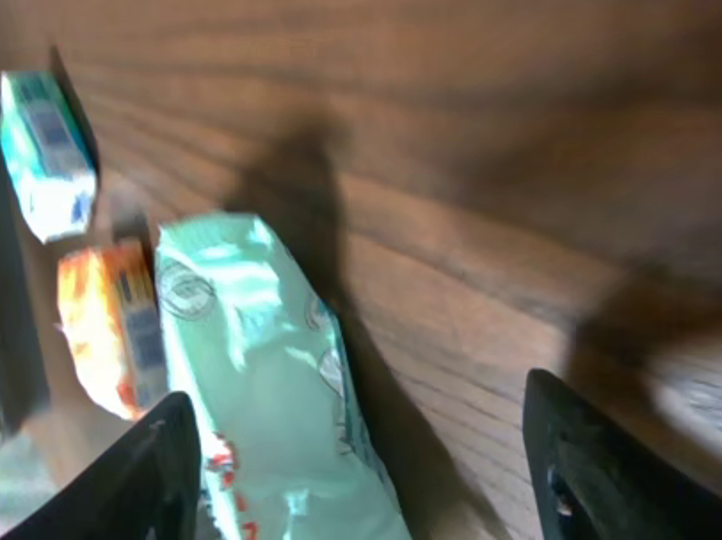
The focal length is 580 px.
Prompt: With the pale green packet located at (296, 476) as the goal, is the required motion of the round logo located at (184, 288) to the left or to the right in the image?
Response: right

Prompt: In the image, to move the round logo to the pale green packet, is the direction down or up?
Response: down

